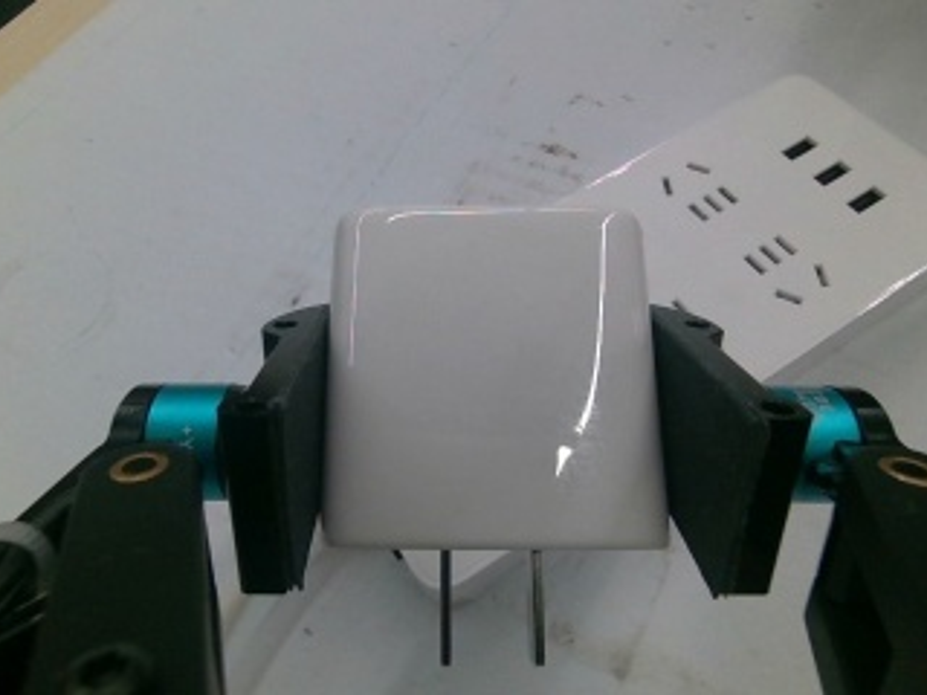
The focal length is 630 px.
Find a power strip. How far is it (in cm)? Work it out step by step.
Position in the image: (800, 218)
Opposite edges: (706, 123), (871, 317)
Size in pixels = √((871 - 706)² + (317 - 123)²) = 255 px
Physical size ≈ 8.6 cm
Depth = focal length × physical size / size in pixels = 630 × 8.6 / 255 = 21.2 cm
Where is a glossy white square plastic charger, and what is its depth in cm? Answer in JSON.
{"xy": [493, 412], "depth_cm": 9.3}
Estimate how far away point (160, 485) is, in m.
0.07
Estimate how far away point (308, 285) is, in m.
0.24
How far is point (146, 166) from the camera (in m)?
0.28
